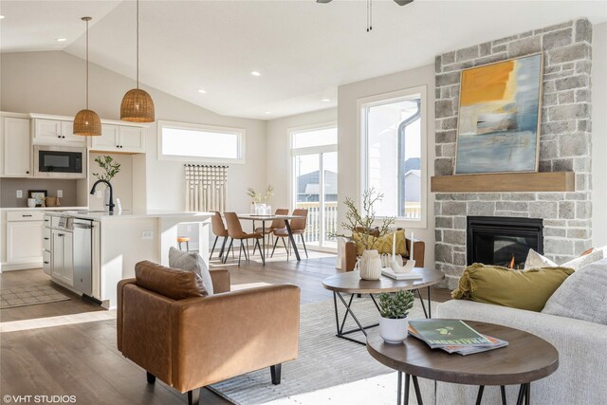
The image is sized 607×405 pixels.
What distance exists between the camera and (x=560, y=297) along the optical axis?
196cm

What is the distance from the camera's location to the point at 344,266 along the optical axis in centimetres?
542

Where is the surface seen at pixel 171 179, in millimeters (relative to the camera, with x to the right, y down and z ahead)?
(-2519, -433, 8969)

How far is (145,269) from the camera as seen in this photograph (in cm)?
270

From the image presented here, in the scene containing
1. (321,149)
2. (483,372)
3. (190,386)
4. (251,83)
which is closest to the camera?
(483,372)

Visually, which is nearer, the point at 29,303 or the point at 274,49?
the point at 29,303

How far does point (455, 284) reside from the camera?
5562mm

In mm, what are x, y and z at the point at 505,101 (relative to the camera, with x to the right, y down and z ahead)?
(2156, -1086, 5039)

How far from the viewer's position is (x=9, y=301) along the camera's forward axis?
505 cm

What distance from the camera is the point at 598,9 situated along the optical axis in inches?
172

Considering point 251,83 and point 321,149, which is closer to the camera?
point 251,83

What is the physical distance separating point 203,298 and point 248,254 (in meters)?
6.49

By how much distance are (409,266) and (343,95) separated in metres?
4.09

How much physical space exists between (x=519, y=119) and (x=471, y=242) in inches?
57.2

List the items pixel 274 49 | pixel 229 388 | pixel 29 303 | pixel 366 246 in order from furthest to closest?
1. pixel 274 49
2. pixel 29 303
3. pixel 366 246
4. pixel 229 388

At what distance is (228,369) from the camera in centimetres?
250

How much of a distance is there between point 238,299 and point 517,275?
1383 millimetres

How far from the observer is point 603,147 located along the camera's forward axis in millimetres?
4559

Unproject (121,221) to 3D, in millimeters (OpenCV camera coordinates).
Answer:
(-1857, 194, 4816)

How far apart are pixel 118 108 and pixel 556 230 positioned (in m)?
7.19

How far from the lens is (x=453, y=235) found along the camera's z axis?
18.4 ft

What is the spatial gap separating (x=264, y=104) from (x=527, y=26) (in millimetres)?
4876

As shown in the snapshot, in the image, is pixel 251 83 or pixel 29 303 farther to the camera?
pixel 251 83
